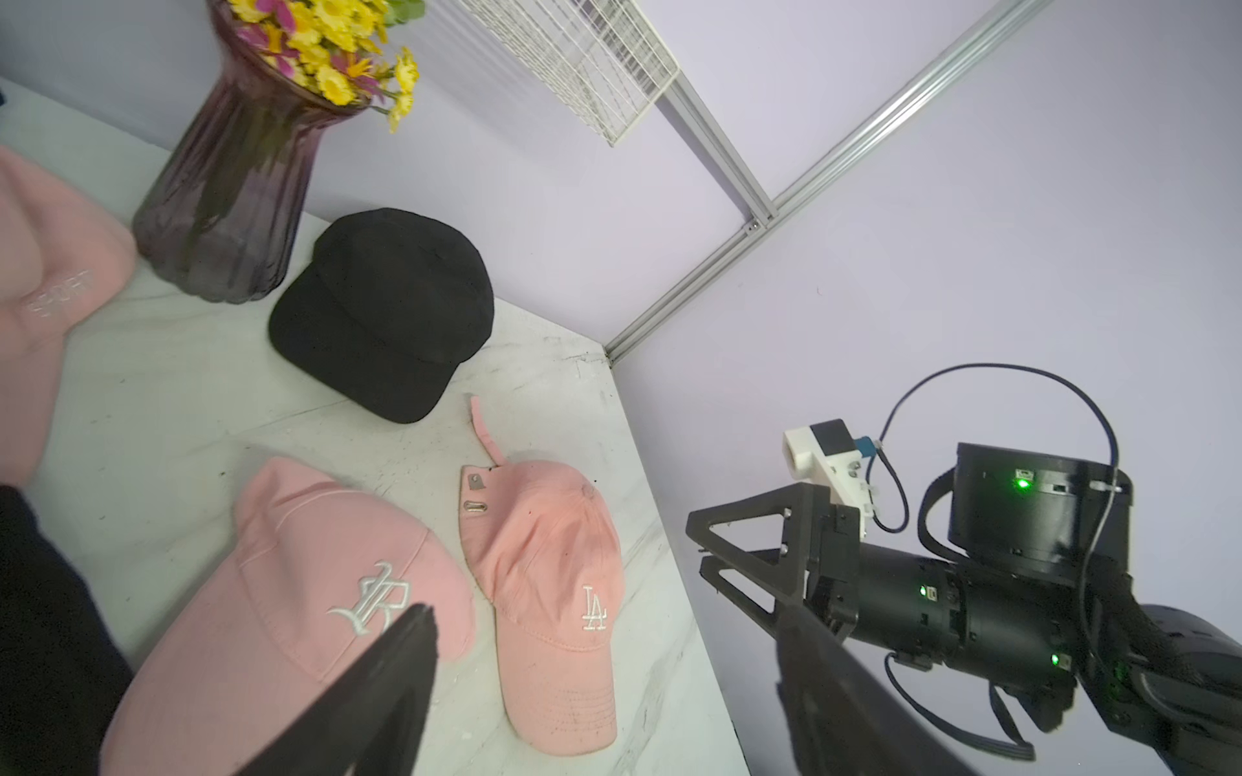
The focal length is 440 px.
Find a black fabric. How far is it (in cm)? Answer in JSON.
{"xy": [385, 313], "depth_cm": 45.8}
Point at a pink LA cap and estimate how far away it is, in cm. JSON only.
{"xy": [541, 545], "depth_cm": 43.1}
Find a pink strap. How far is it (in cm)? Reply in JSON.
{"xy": [476, 413], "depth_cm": 54.1}
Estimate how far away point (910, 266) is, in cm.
63.0
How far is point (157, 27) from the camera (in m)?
0.374
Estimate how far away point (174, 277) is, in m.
0.358
